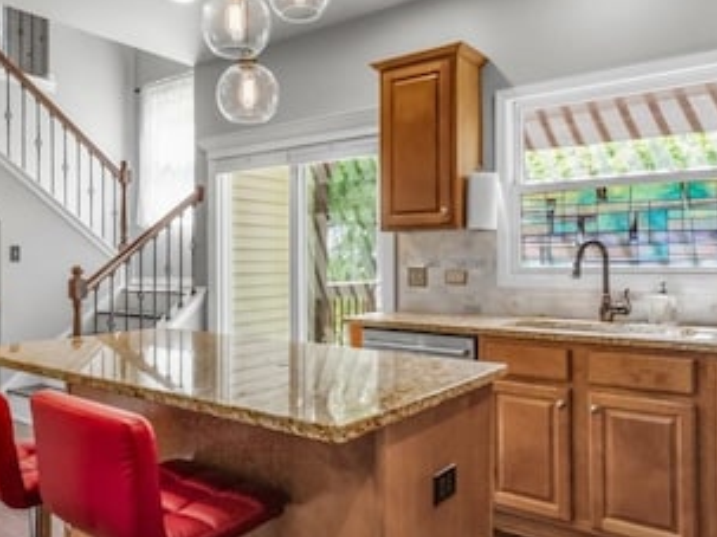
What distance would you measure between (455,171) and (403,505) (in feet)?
7.61

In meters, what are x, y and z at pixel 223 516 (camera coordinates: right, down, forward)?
(-0.31, 0.56, 1.53)

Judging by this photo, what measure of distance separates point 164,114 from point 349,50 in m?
3.34

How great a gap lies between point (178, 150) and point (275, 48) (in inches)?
98.5

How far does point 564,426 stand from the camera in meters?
2.99

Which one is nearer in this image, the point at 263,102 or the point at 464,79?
the point at 263,102

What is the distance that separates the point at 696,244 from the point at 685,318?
1.13 feet

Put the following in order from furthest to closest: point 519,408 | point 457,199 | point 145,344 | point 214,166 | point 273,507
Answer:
point 214,166 > point 457,199 > point 519,408 > point 145,344 > point 273,507

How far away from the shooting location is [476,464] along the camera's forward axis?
196 cm

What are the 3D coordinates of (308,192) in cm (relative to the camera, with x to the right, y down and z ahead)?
(-36, -53, 471)

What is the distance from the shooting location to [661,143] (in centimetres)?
343

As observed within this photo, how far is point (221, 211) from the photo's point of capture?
16.7 feet

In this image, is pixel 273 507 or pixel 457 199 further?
pixel 457 199

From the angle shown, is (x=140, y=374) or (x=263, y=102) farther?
(x=263, y=102)

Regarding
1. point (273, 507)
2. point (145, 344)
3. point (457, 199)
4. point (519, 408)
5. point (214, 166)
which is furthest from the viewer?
point (214, 166)

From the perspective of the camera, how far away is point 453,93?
3621 millimetres

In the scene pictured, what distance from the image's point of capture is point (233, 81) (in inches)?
100

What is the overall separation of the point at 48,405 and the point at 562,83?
3.02 meters

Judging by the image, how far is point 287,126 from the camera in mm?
4587

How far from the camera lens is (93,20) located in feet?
13.4

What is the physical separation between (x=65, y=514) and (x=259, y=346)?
38.9 inches

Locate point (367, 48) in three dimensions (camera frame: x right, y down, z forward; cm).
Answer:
(4, -138, 425)

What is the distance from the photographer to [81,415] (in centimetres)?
137
